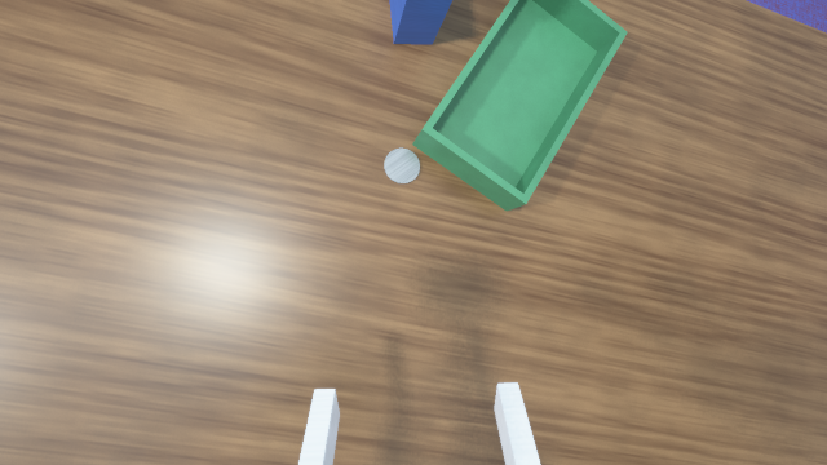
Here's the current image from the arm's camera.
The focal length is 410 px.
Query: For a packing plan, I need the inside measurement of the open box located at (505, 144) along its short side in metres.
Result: 0.075
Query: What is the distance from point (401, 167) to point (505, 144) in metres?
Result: 0.081
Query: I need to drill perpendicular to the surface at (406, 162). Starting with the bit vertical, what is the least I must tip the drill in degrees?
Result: 0
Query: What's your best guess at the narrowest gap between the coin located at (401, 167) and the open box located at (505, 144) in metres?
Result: 0.005
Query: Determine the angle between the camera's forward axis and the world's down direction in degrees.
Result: 13
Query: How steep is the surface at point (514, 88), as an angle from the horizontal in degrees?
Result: 0
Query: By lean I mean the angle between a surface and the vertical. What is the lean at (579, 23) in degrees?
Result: 0
